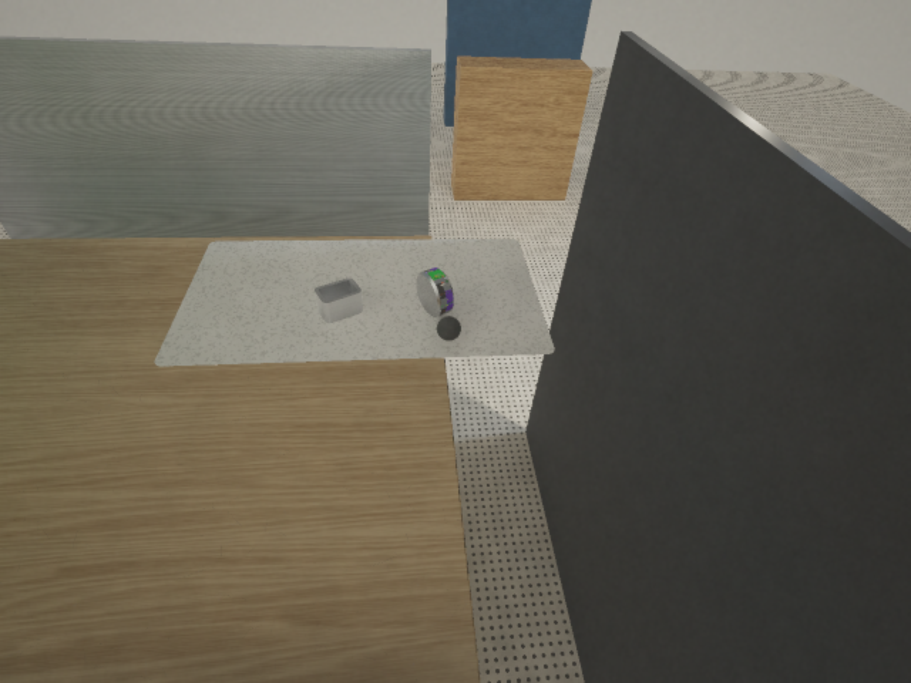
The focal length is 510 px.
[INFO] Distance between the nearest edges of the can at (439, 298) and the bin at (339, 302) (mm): 100 mm
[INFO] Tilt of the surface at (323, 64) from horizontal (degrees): 90 deg
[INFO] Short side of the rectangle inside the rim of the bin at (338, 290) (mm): 38 mm
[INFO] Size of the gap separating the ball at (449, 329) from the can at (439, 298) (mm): 15 mm
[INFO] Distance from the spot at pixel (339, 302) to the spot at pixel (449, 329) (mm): 200 mm
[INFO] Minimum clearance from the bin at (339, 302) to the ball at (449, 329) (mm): 148 mm
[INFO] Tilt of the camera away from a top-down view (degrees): 47 deg
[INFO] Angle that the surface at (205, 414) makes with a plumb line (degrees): 90 deg
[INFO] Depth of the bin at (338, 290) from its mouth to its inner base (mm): 39 mm
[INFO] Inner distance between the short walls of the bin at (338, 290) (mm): 60 mm
